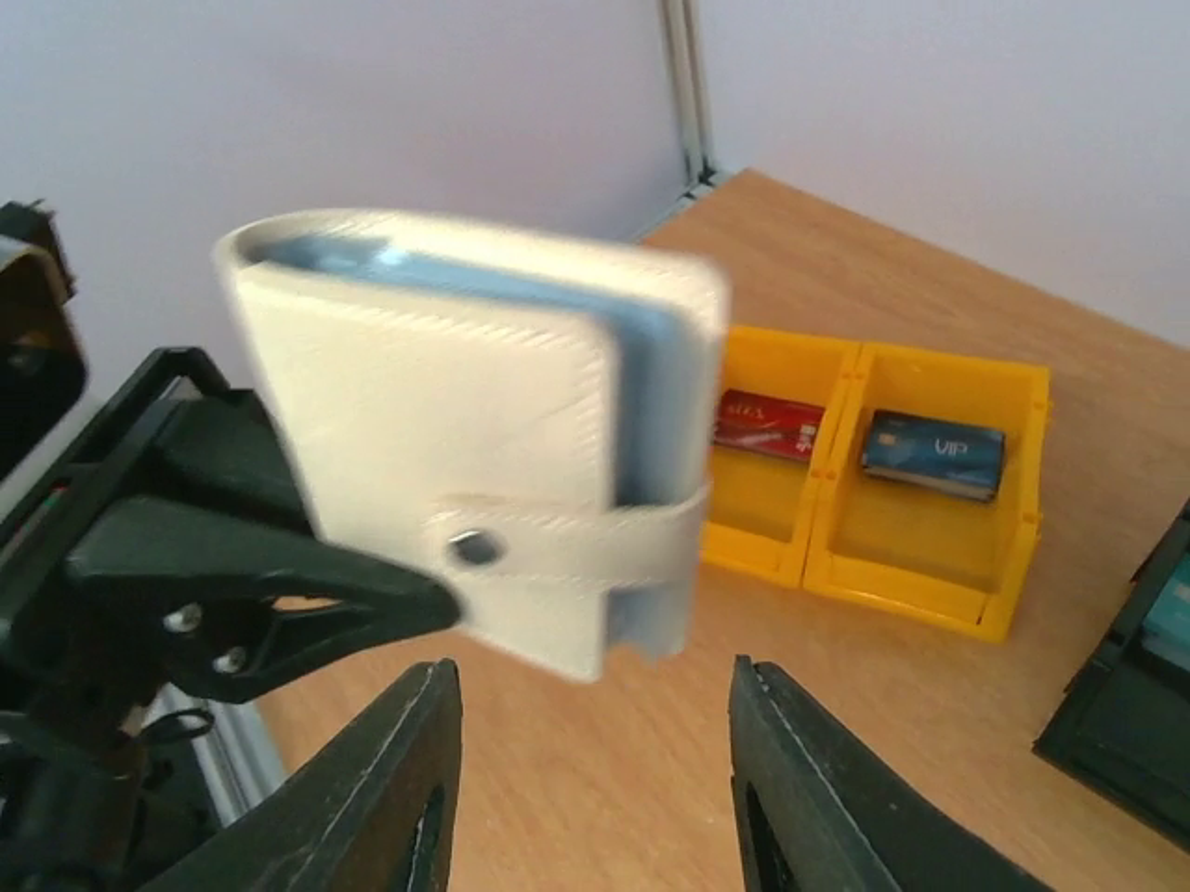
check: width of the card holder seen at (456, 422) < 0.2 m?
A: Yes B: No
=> A: Yes
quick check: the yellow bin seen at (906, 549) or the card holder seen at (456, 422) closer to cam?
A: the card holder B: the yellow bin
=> A: the card holder
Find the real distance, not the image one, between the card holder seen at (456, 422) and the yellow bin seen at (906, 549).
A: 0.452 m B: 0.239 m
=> A: 0.452 m
